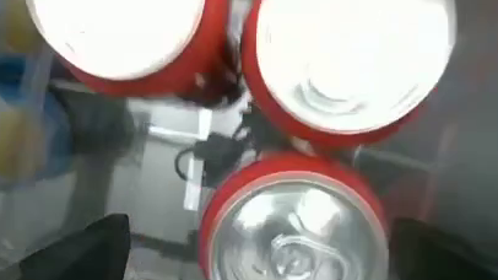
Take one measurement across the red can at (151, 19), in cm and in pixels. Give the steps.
Actual span ≈ 6.2 cm
Edges: (34, 19), (227, 19)
Span in the image = 227 - 34 = 193 px
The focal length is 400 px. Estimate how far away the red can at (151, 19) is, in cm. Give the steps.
Depth = focal length × actual span / span in the image = 400 × 6.2 / 193 = 12.8 cm
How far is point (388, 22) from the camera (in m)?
0.12
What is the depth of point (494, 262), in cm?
7.6
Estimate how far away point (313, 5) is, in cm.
11.7
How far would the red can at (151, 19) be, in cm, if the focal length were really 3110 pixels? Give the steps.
Depth = focal length × actual span / span in the image = 3110 × 6.2 / 193 = 99.9 cm
